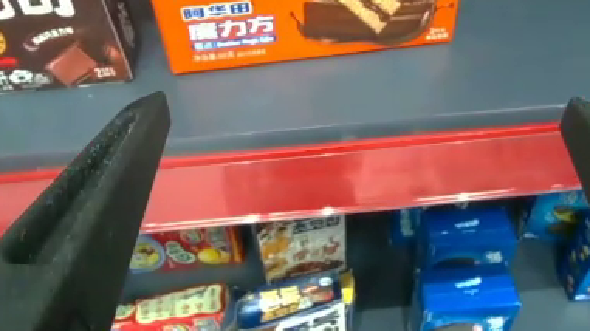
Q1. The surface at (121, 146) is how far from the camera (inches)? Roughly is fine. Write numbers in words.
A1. Four inches

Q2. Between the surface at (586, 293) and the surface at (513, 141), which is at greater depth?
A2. The surface at (586, 293)

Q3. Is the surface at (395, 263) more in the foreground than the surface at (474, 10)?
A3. No

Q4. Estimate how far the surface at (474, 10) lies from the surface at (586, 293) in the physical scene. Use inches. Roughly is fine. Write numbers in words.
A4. Eighteen inches

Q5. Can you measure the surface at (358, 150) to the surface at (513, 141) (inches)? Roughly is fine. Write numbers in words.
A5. Three inches

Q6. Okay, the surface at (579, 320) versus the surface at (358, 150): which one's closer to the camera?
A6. The surface at (358, 150)

